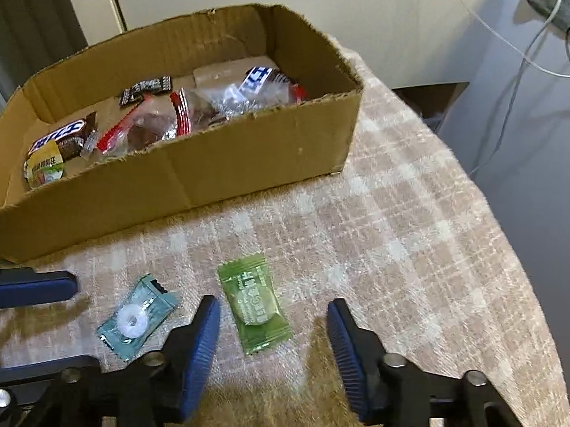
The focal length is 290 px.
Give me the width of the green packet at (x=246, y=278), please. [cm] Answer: 2.2 centimetres
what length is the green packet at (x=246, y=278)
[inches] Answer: 1.8 inches
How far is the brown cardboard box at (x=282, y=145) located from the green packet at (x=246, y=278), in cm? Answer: 6.9 centimetres
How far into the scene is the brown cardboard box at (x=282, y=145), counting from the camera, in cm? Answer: 13.9 centimetres
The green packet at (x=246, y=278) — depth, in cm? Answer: 14.3 centimetres
